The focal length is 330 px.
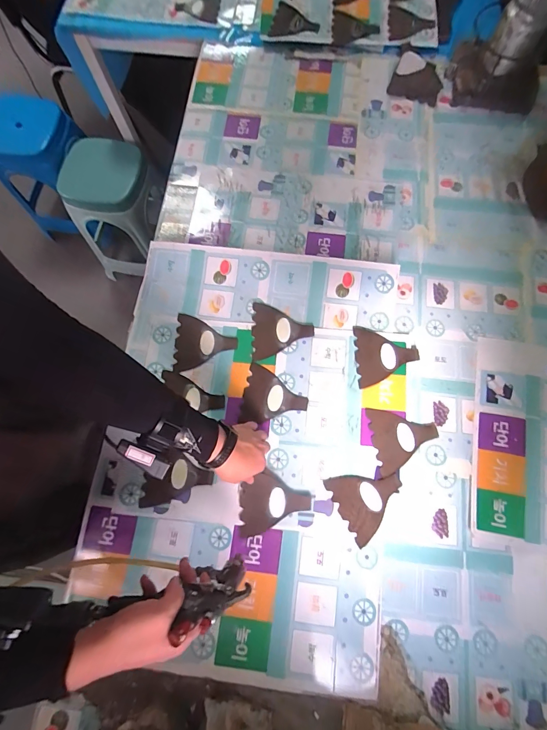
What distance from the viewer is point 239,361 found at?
0.666 m

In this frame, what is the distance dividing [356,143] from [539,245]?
48.5cm

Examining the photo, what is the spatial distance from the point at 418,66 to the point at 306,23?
338 millimetres

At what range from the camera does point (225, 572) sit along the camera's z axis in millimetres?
424

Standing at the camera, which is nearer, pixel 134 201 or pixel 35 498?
pixel 35 498

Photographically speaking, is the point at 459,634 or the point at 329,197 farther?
the point at 329,197

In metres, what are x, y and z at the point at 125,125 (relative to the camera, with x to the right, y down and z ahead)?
(-0.542, -0.873, 1.329)

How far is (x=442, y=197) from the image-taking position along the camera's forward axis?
0.776 m

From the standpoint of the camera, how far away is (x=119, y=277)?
163.2cm

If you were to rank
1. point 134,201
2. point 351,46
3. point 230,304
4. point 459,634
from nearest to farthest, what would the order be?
1. point 459,634
2. point 230,304
3. point 351,46
4. point 134,201

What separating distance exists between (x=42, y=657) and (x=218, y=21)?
4.712 feet

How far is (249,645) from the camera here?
50.4cm

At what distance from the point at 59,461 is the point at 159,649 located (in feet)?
0.862

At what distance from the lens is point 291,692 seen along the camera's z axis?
47.7cm

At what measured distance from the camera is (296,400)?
2.071ft

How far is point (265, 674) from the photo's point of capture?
488 mm

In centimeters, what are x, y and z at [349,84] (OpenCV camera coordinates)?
(20.1, -72.8, 92.6)

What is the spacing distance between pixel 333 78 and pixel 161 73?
613 millimetres

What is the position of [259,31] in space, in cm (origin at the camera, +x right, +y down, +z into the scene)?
(-3.5, -92.6, 101.2)

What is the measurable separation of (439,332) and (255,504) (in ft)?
1.596

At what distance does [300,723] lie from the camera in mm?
464

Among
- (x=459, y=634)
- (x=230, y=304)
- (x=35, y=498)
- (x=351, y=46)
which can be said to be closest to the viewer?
(x=35, y=498)

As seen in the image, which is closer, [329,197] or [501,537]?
[501,537]
